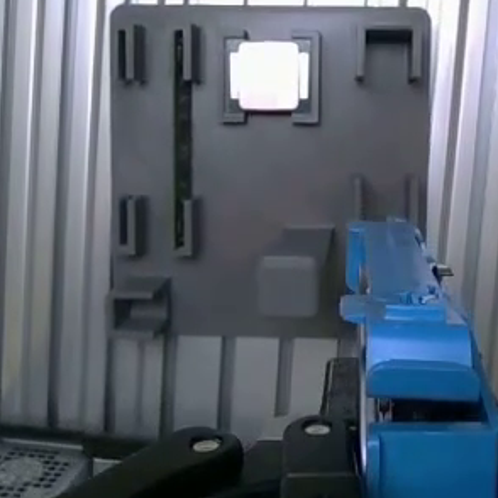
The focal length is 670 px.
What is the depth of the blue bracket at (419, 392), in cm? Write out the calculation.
Actual span ≈ 2.2 cm
Opposite edges: (365, 399), (486, 384)
Span in pixels = √((486 - 365)² + (399 - 384)²) = 122 px
Distance = focal length × actual span / span in pixels = 670 × 2.2 / 122 = 12.1 cm
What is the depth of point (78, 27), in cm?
44.0
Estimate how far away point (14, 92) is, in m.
0.44
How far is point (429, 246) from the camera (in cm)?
44.1
